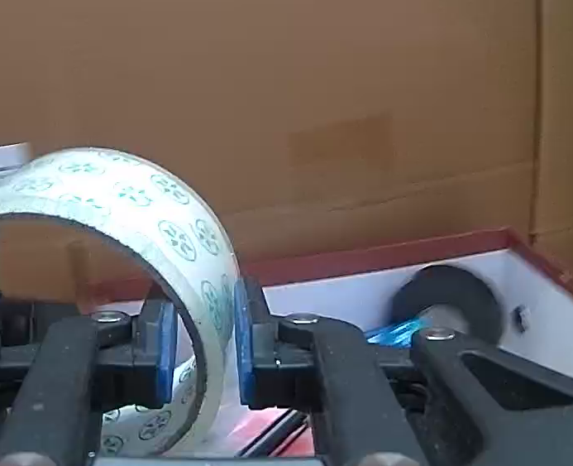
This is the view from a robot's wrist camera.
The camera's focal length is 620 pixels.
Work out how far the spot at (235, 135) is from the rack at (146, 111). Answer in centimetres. No rack visible.
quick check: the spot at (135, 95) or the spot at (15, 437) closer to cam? The spot at (15, 437).
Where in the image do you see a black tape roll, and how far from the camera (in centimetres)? (449, 298), 36.1 cm
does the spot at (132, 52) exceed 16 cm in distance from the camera Yep.
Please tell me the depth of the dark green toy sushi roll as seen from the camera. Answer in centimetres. Dark green toy sushi roll not found.
